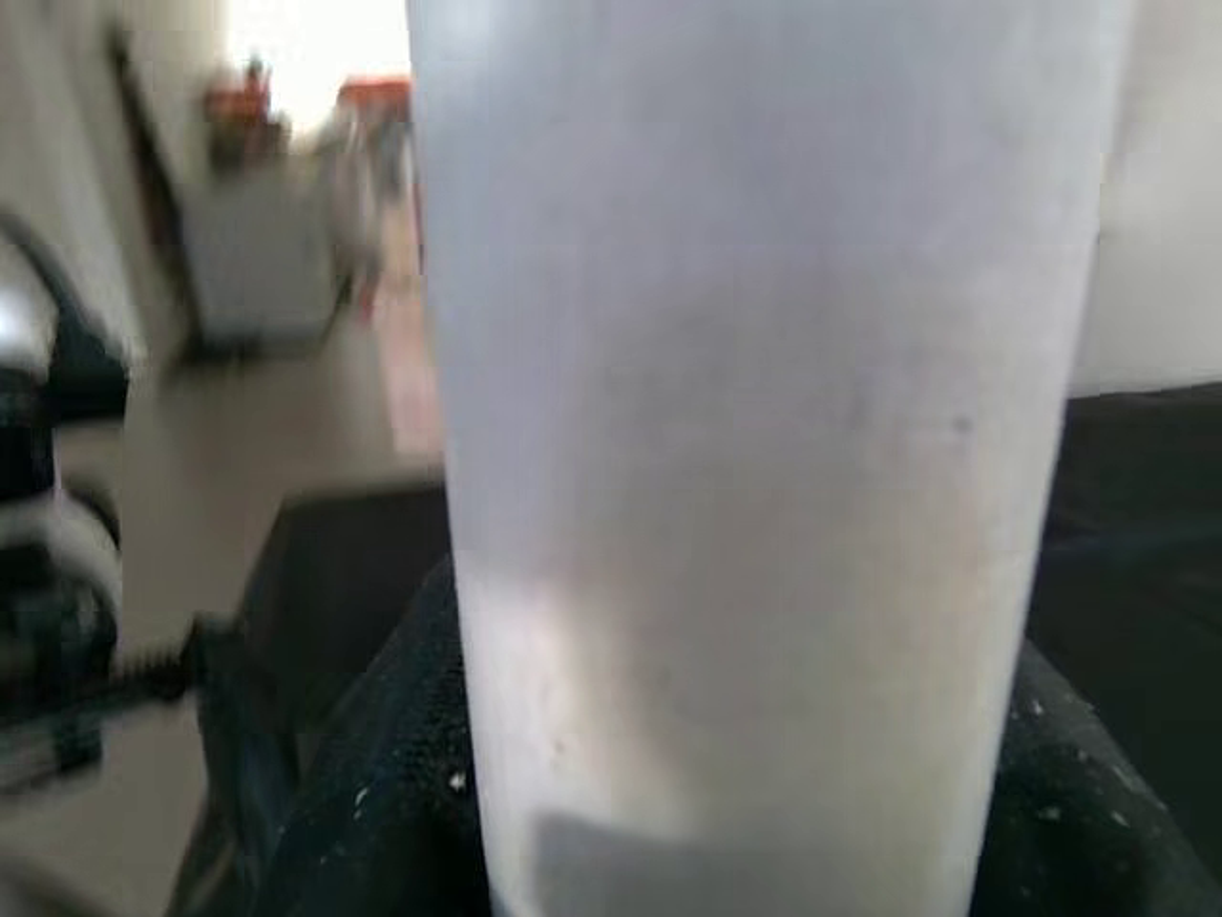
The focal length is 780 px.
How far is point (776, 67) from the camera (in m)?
0.047
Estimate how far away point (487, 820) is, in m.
0.061
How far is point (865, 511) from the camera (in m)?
0.055
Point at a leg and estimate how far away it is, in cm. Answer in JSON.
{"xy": [764, 442], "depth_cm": 5.4}
